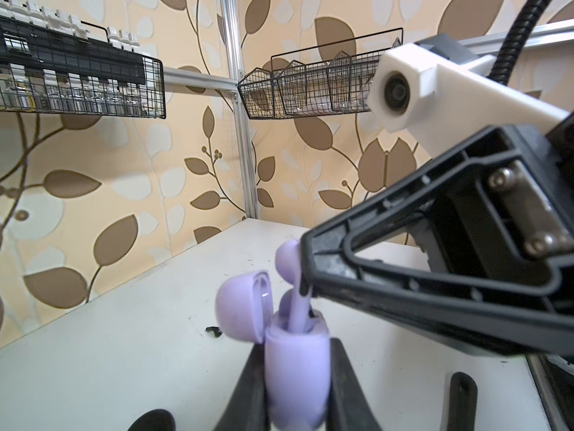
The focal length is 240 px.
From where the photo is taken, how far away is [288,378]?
66 mm

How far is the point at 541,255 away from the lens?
0.063 meters

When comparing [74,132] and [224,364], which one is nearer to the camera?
[224,364]

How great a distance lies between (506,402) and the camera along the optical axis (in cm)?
25.6

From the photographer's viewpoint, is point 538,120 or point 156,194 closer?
point 538,120

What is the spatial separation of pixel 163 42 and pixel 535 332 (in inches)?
30.30

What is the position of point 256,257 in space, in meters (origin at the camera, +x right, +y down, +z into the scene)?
(-0.073, 0.098, 0.601)

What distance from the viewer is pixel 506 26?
441mm

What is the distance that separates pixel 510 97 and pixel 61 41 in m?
0.474

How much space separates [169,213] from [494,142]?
2.263 feet

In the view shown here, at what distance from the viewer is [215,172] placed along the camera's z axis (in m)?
0.769

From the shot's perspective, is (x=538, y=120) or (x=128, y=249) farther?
(x=128, y=249)

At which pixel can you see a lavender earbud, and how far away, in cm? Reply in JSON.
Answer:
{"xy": [287, 257], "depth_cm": 8.0}

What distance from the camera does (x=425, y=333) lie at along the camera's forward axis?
0.270 ft

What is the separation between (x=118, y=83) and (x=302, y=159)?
0.492 m

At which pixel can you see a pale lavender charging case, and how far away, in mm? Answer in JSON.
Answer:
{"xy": [298, 376], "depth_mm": 65}

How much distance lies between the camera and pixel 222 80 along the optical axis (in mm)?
721

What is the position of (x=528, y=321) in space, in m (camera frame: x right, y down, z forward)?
(0.061, 0.025, 0.057)

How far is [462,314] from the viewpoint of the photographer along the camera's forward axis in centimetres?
6.2
